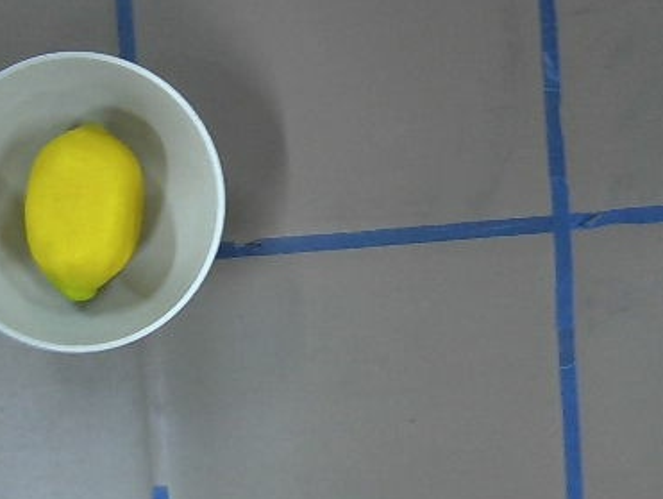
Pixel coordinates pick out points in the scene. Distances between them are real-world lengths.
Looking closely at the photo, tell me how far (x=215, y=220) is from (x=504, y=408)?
0.21m

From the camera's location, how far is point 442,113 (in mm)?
491

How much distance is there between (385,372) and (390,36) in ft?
0.64

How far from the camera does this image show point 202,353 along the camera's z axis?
0.49m

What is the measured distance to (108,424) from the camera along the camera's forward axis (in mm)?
488

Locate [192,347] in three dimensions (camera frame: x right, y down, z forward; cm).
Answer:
(-8.3, 5.9, 49.0)

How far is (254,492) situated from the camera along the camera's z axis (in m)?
0.49

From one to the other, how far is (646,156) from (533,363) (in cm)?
13.7

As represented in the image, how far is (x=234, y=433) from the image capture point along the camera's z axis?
49.1 cm

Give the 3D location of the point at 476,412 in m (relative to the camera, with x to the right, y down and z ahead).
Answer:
(0.086, 0.097, 0.497)

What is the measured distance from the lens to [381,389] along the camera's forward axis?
494mm

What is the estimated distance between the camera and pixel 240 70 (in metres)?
0.49

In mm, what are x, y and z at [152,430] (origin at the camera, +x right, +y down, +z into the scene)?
(-107, 108, 489)

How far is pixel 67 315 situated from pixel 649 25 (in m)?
0.37

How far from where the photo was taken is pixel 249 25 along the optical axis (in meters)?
0.48

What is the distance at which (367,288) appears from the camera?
492 millimetres

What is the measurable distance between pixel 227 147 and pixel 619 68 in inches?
9.08

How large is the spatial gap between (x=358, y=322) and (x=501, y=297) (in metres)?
0.09
